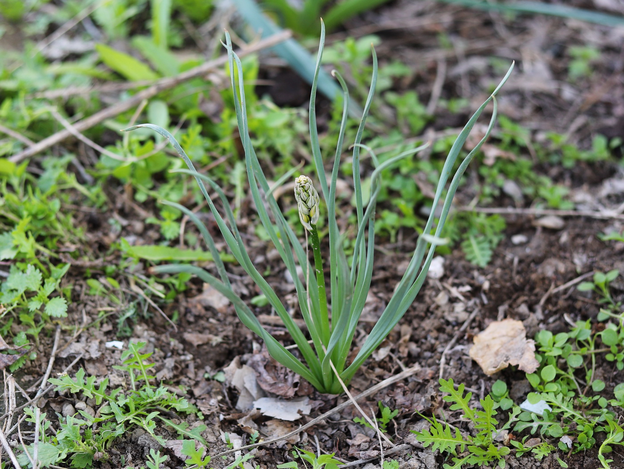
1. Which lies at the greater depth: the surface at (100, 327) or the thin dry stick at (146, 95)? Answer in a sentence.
Of the surface at (100, 327) and the thin dry stick at (146, 95), the camera is farther from the thin dry stick at (146, 95).
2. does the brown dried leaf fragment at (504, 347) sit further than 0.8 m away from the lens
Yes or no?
No.
